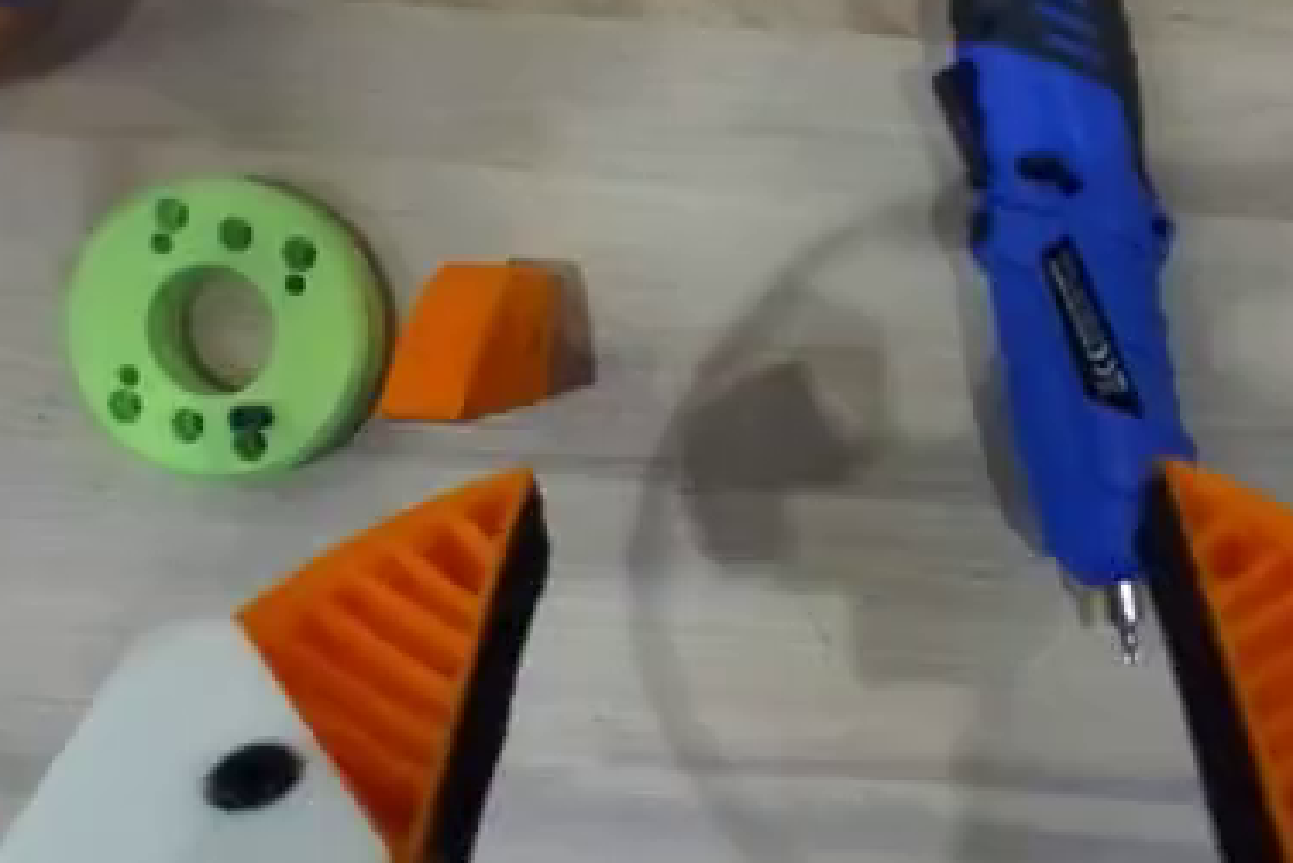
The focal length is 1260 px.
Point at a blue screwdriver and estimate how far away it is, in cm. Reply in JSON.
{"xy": [1060, 221], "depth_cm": 33.3}
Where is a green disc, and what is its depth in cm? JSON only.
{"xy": [225, 324], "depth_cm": 38.1}
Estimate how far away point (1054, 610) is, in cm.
38.5
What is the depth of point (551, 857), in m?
0.40
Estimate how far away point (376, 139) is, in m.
0.38
